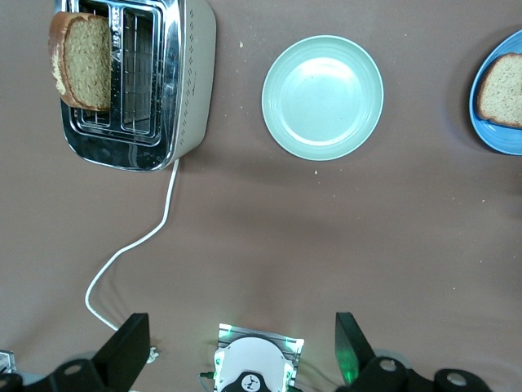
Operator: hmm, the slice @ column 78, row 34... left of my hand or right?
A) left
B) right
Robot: A)
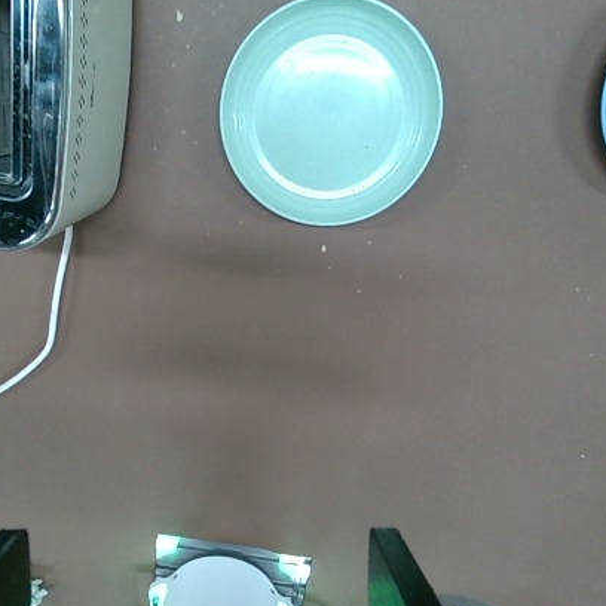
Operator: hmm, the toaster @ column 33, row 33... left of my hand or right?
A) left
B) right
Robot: A)
